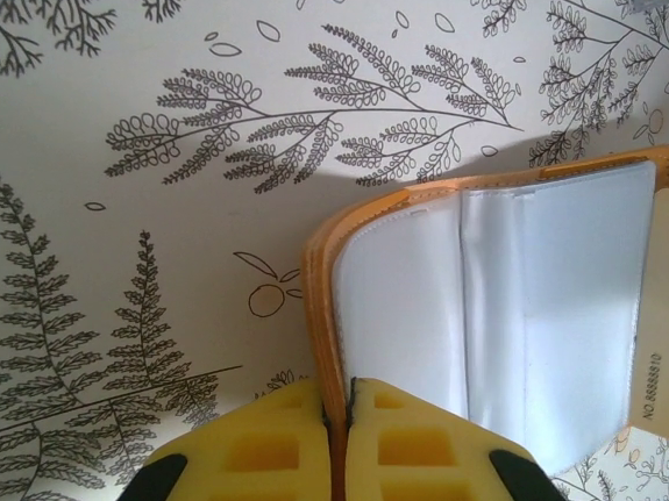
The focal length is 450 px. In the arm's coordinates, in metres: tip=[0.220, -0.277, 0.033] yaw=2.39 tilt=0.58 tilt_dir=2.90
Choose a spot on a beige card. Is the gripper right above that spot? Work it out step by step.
Beige card: pixel (664, 378)
Spot straight below the gripper: (296, 365)
Gap right in the image ≈ 0.116 m
Gap up in the image ≈ -0.022 m
Image right, in the arm's axes = (cos(yaw), sin(yaw)) = (cos(2.39), sin(2.39)) = (-0.731, 0.683)
Image up, in the arm's axes = (-sin(yaw), cos(yaw)) = (-0.683, -0.731)
Move = gap right × image right + gap up × image up = 0.116 × (-0.731, 0.683) + (-0.022) × (-0.683, -0.731) = (-0.070, 0.095) m
New position = tip + move = (0.220, -0.277) + (-0.070, 0.095) = (0.150, -0.182) m
Length of the move = √((-0.070)² + 0.095²) = 0.118 m
Lined up (within 0.02 m)? 0.118 ≥ 0.02, so no
